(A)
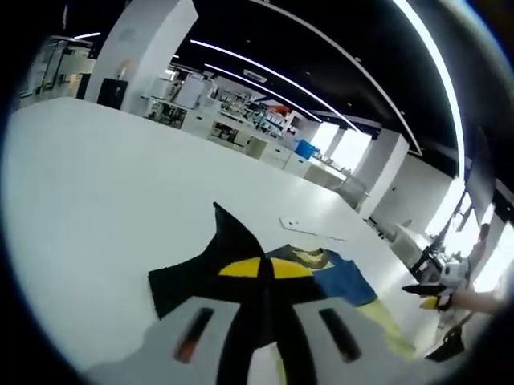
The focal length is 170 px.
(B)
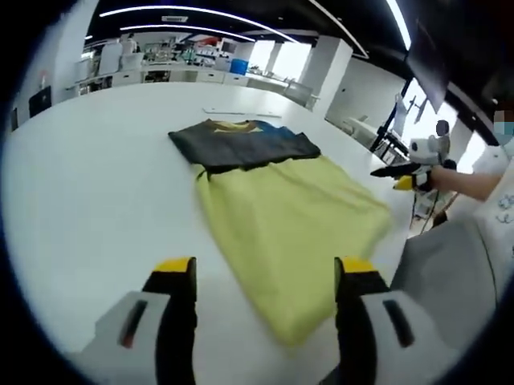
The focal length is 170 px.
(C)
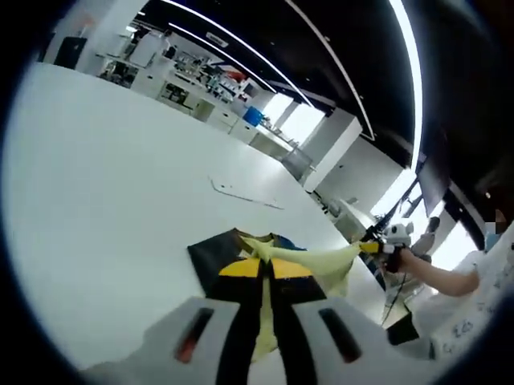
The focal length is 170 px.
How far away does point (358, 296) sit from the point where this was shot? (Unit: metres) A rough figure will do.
0.4 metres
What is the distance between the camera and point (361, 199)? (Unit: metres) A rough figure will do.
4.5 metres
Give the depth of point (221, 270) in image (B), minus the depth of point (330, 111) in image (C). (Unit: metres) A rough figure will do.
-5.1 metres
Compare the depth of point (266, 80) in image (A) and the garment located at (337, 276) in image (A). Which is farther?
point (266, 80) in image (A)
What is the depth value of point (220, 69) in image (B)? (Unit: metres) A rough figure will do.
2.4 metres
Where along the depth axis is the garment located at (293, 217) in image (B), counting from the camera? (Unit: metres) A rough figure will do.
0.2 metres
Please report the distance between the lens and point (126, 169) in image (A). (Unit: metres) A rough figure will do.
0.3 metres
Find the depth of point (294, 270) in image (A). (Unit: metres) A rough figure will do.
0.1 metres
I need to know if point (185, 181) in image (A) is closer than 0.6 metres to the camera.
yep
